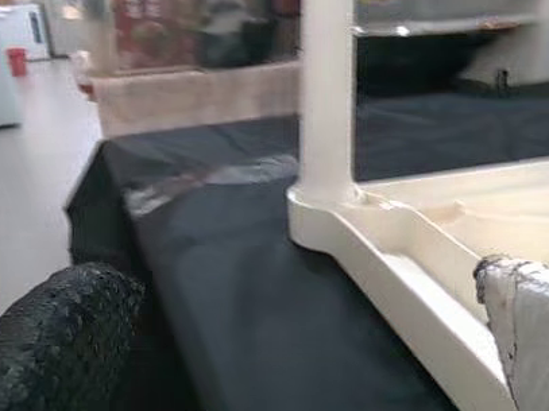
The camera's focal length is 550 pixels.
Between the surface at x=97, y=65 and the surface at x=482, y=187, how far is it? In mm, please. The distance separating the surface at x=482, y=187 and the surface at x=97, y=65 is roughly 955mm.
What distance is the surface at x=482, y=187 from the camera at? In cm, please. From the lens, the surface at x=482, y=187 is about 40.6cm away.
